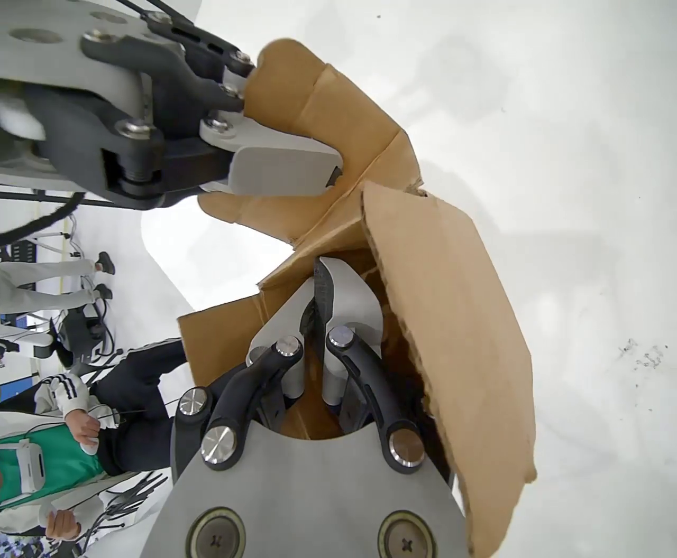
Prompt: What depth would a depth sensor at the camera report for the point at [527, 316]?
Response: roughly 17.9 centimeters

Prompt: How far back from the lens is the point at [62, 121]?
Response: roughly 5.8 centimeters

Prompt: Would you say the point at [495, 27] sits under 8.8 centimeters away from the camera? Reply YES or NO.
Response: NO

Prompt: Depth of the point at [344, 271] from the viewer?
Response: roughly 10.0 centimeters

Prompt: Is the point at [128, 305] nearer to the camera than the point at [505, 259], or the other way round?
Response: the point at [505, 259]

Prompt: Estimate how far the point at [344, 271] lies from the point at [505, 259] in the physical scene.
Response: roughly 15.2 centimeters

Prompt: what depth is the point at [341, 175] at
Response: roughly 12.2 centimeters

